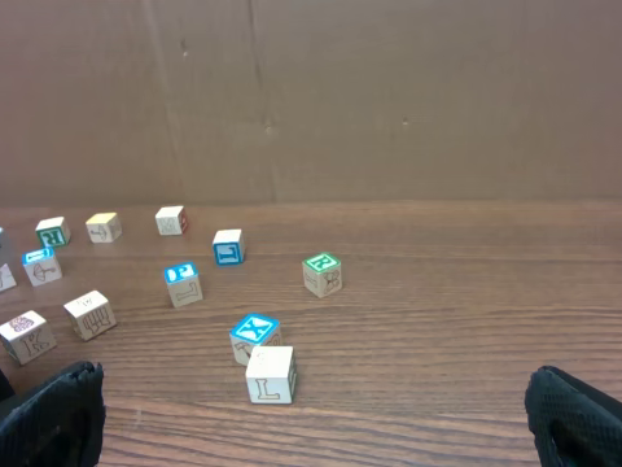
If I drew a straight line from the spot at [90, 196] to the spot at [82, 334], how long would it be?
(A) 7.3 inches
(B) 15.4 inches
(B)
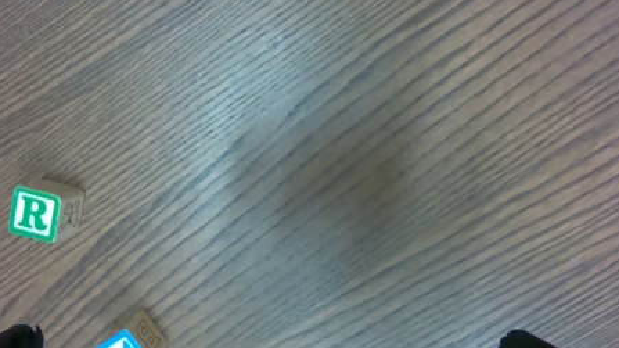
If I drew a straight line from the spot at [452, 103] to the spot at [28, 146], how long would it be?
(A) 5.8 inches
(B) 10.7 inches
(B)
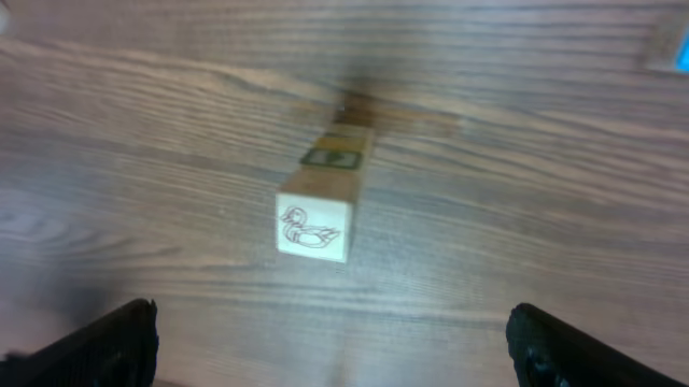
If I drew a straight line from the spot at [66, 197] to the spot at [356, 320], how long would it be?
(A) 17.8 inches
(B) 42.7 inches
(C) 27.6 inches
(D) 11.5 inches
(D)
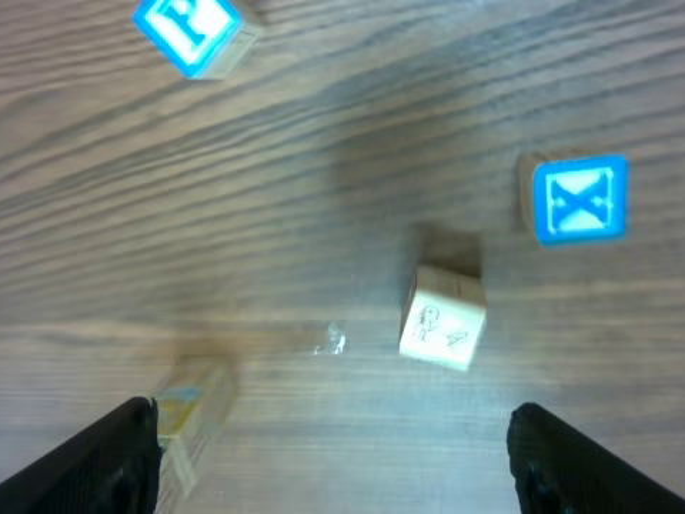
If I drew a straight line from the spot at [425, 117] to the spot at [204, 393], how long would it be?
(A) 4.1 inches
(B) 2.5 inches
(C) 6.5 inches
(C)
